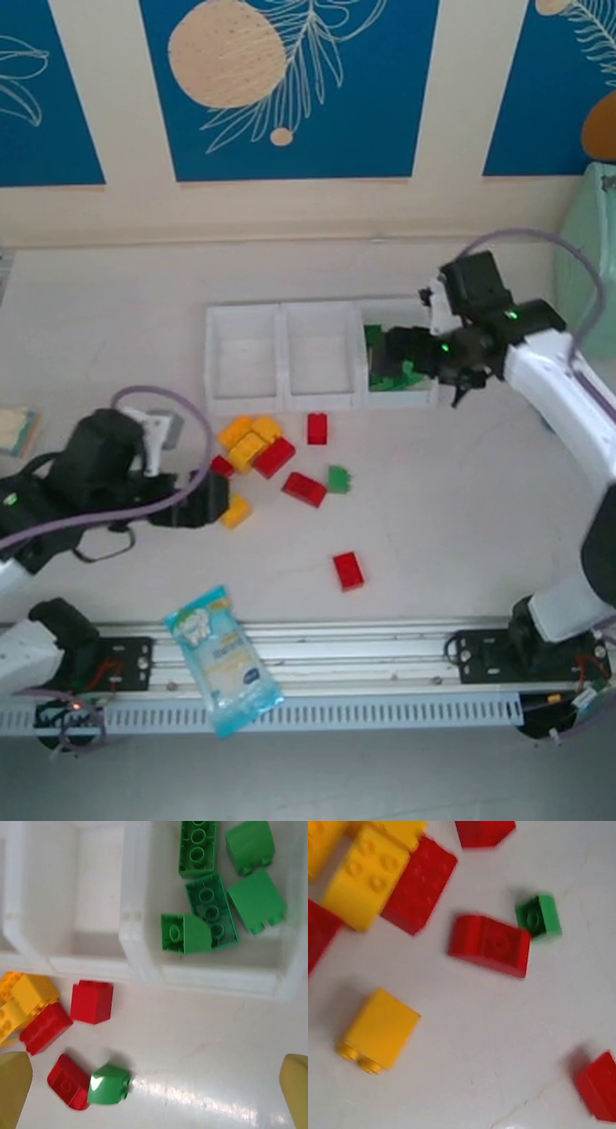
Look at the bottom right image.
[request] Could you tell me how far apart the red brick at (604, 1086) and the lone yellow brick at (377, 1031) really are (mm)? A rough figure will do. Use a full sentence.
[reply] A straight line from the red brick at (604, 1086) to the lone yellow brick at (377, 1031) would be 184 millimeters long.
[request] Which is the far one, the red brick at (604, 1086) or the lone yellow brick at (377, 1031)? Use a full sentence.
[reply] Between the red brick at (604, 1086) and the lone yellow brick at (377, 1031), the more distant from the lens is the red brick.
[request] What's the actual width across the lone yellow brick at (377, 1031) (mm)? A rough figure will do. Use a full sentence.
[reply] The width of the lone yellow brick at (377, 1031) is 33 millimeters.
